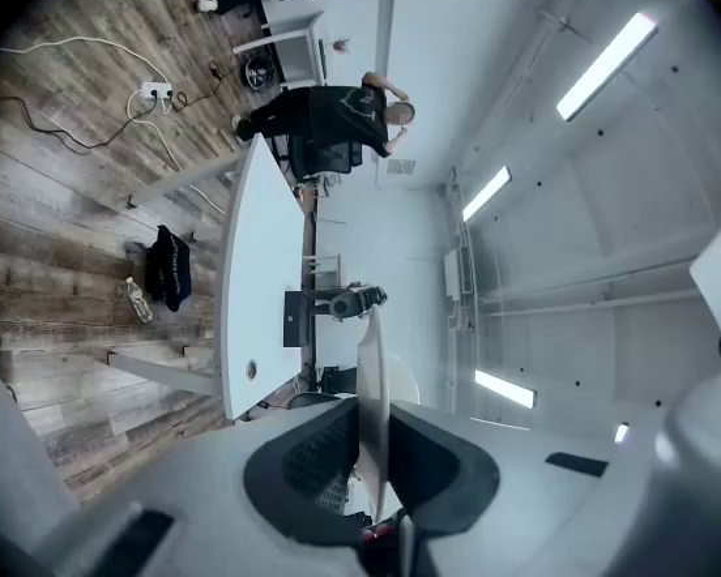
Q: What is the depth value of the surface at column 385, row 209? A rough figure will do.
A: 14 ft.
Q: depth of the surface at column 429, row 329
A rough figure will do.
A: 12 ft.
Q: is the surface at column 472, row 367 further away than 5.2 ft from cam
True or false?
A: True.
Q: Which of the two, the surface at column 528, row 201 or the surface at column 468, row 289, is further from the camera?
A: The surface at column 468, row 289.
Q: From this vantage point, how far off is the surface at column 481, row 377? A rough figure will do.
A: 8 ft.
